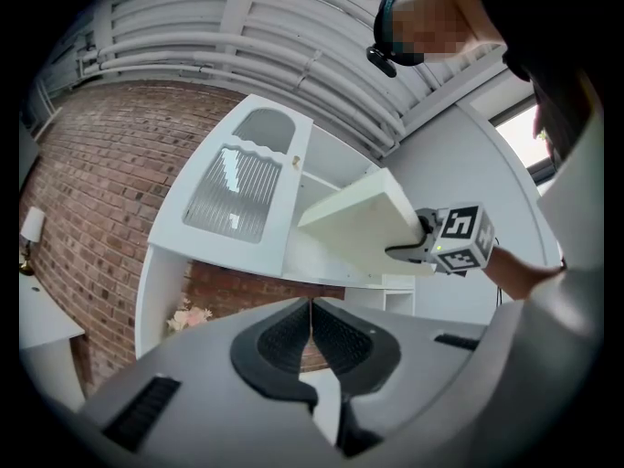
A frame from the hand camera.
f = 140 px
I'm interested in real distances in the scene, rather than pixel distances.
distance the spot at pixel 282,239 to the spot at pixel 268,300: 38.4 centimeters
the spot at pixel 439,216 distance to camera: 19.6 centimeters
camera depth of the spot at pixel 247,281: 53.3 centimeters
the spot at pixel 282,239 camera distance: 31.7 centimeters
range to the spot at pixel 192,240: 23.0 centimeters
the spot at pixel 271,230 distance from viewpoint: 31.1 centimeters
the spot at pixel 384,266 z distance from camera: 36.2 centimeters
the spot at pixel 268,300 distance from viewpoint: 55.1 centimeters
